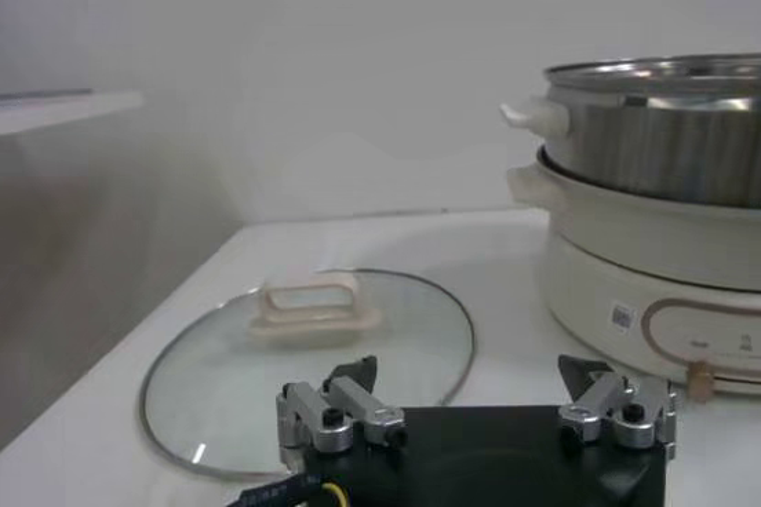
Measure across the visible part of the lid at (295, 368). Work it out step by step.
True size ≈ 28.3 cm
Edge pixels: (147, 433), (456, 300)
Size in pixels = √((456 − 147)² + (433 − 300)²) = 336 px
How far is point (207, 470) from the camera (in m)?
0.295
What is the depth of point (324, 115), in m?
0.647
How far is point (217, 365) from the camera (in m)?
0.394
